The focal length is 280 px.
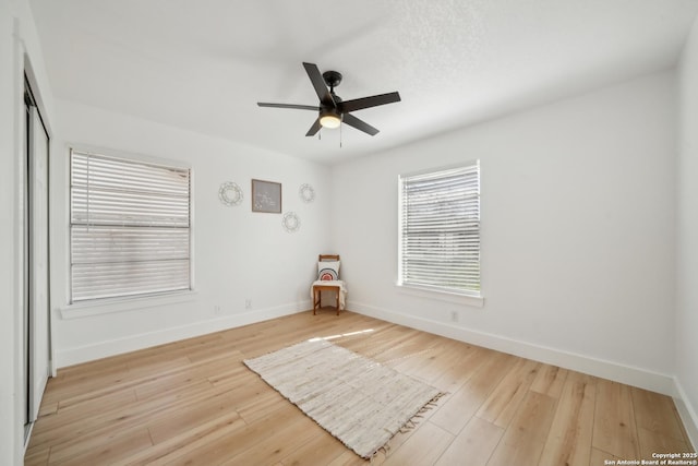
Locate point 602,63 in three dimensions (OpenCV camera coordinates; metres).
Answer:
(2.02, -1.35, 2.22)

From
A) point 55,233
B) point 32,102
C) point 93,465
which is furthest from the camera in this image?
point 55,233

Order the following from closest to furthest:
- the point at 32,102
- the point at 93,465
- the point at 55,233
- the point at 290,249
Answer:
the point at 93,465
the point at 32,102
the point at 55,233
the point at 290,249

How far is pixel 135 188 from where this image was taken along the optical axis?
3.29 m

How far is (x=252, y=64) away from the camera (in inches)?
88.7

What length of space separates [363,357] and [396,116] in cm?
271

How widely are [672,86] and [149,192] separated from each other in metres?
5.23

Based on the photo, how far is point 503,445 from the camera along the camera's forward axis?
5.74ft

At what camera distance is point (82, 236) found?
2963 mm

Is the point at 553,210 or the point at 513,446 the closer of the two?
the point at 513,446

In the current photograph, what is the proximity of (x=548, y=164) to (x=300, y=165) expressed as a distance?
11.6ft

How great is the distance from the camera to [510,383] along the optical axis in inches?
97.6

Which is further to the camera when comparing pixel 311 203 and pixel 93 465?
pixel 311 203

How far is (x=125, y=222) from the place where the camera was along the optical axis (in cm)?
321

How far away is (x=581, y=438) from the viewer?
1.81 m

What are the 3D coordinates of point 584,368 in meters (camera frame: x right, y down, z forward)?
(2.22, 1.28, 2.63)

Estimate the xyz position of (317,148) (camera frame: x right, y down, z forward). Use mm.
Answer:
(-483, -1305, 4320)

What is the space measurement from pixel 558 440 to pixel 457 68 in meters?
2.77

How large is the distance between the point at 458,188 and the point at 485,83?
136 centimetres

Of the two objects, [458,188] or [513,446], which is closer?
[513,446]

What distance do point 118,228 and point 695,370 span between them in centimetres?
515

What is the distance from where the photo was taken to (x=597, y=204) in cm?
259

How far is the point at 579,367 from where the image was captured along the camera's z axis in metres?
2.66
